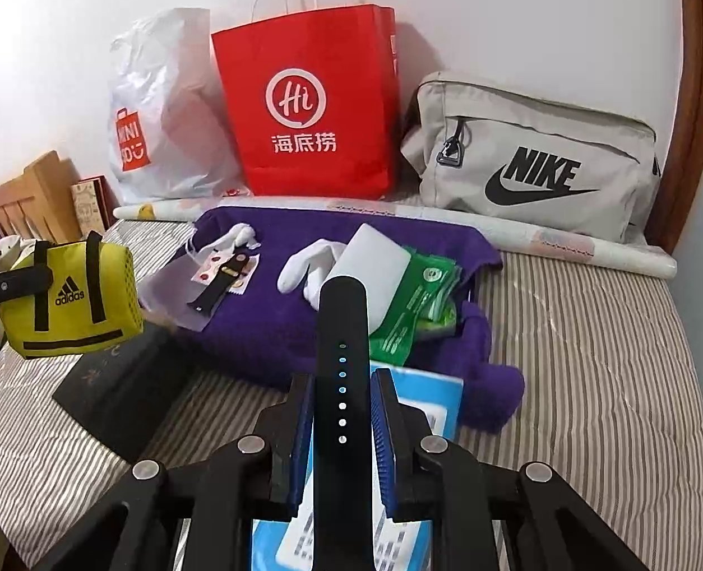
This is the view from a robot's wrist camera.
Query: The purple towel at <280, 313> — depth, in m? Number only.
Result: 0.331
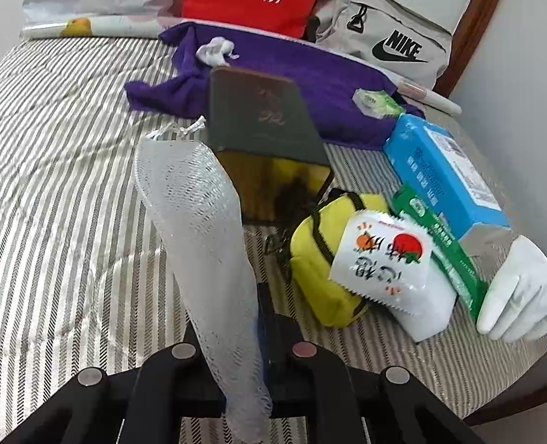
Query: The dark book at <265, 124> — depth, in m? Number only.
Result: 0.183
